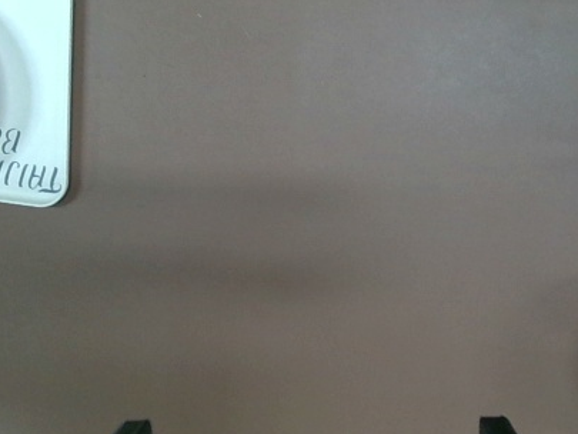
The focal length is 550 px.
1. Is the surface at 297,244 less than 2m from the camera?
yes
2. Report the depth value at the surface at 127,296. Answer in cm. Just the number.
69.3
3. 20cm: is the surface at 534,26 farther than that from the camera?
yes
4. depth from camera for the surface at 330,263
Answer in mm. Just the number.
644
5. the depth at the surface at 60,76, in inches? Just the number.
25.6
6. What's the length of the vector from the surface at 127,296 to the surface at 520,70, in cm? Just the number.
52.3
